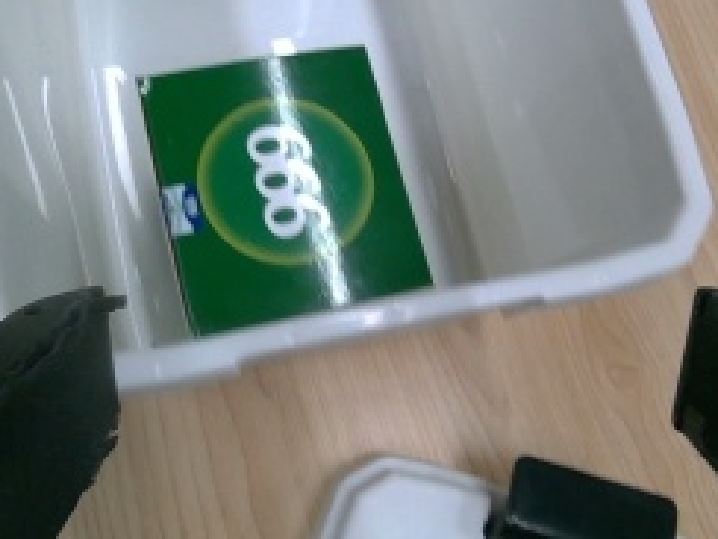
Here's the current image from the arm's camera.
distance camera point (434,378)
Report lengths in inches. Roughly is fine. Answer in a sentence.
The distance from the camera to point (434,378) is 11 inches.
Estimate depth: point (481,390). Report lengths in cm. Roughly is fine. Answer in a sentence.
The estimated depth of point (481,390) from the camera is 27 centimeters.
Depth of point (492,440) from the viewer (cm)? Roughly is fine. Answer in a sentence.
The estimated depth of point (492,440) from the camera is 27 centimeters.
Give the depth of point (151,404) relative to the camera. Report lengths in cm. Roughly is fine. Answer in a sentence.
The camera is separated from point (151,404) by 25 centimeters.
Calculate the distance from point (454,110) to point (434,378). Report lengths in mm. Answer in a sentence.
The real-world distance between point (454,110) and point (434,378) is approximately 118 millimeters.
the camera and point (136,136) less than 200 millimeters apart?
No.
